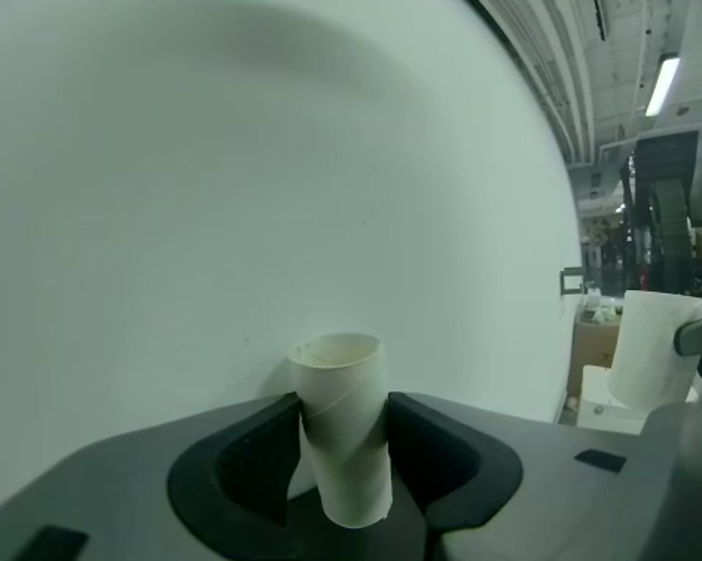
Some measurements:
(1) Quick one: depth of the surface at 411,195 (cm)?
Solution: 15.6
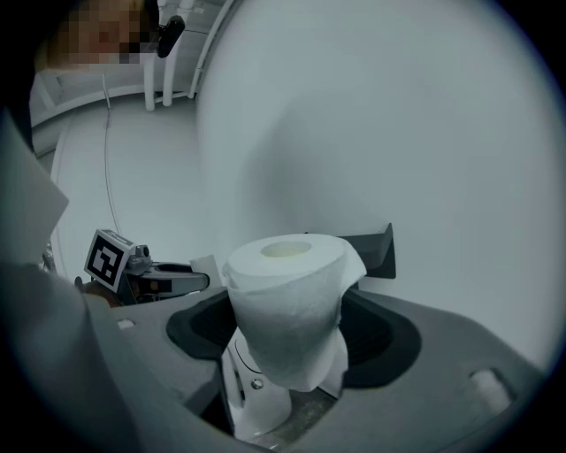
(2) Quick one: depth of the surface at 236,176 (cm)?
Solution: 48.4
